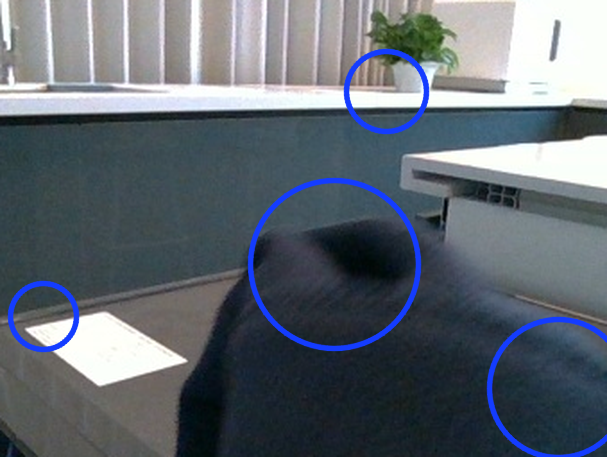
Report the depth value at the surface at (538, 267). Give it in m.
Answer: 0.776 m
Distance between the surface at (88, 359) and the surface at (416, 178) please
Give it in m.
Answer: 0.491 m
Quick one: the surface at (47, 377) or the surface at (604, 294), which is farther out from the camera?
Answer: The surface at (604, 294)
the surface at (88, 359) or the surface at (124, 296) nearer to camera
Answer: The surface at (88, 359)
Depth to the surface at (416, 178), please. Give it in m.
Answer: 0.878 m
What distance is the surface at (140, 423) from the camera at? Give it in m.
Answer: 0.432 m
